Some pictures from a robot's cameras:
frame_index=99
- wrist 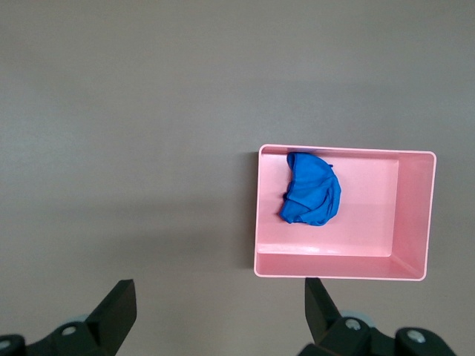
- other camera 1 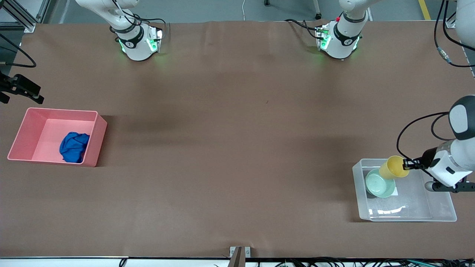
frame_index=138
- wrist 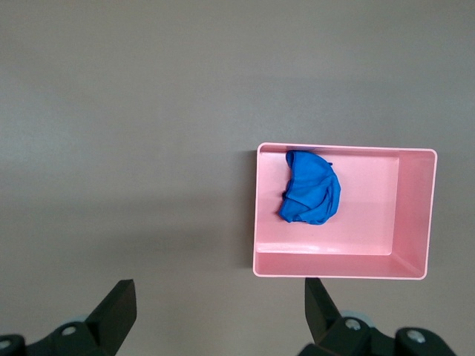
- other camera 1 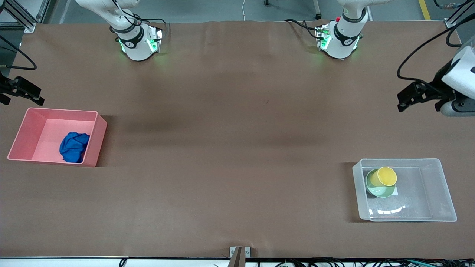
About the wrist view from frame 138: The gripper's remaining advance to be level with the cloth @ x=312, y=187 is 41.1 centimeters.
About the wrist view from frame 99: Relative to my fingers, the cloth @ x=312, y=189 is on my right.
